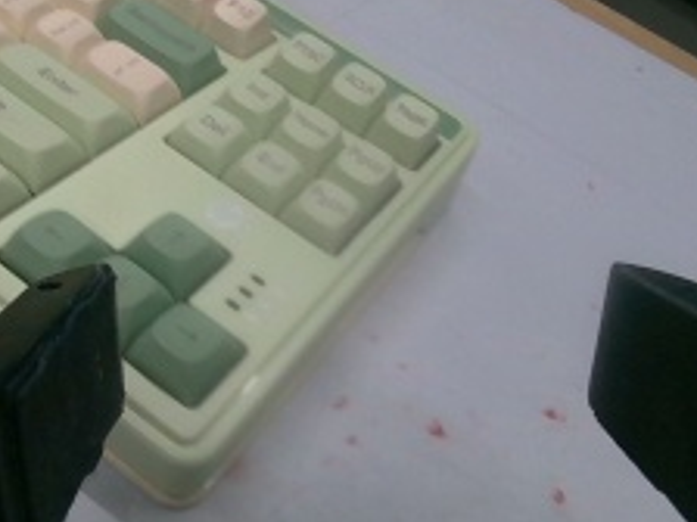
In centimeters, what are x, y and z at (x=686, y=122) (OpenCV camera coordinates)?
(17.3, -7.1, 36.3)

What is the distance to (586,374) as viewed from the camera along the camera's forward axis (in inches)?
8.56

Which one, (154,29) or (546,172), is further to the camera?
(546,172)

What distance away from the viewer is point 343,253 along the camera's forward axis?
0.177m

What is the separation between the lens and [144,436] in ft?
0.430

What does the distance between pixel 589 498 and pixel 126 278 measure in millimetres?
136

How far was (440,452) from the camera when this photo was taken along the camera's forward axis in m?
0.178

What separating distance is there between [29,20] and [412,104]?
114 mm

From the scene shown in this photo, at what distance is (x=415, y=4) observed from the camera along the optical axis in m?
0.349

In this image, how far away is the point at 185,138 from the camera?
18.1cm

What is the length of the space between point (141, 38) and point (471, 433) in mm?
146

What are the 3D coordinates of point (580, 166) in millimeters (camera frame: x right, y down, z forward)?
(99, -41, 300)

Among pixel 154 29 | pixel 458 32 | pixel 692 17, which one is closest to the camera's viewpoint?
pixel 154 29

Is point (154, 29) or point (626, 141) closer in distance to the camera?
point (154, 29)

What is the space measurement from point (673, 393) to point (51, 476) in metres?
0.076

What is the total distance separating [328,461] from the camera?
165 mm

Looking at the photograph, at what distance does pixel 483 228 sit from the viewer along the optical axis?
24.8 cm

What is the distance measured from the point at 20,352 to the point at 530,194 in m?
0.232

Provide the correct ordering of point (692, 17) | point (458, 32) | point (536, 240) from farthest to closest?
point (692, 17) → point (458, 32) → point (536, 240)

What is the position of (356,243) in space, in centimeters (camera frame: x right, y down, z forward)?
(0.2, -0.4, 18.0)

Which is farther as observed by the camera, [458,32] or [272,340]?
[458,32]

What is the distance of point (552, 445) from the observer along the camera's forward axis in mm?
193

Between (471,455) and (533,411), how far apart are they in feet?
0.094
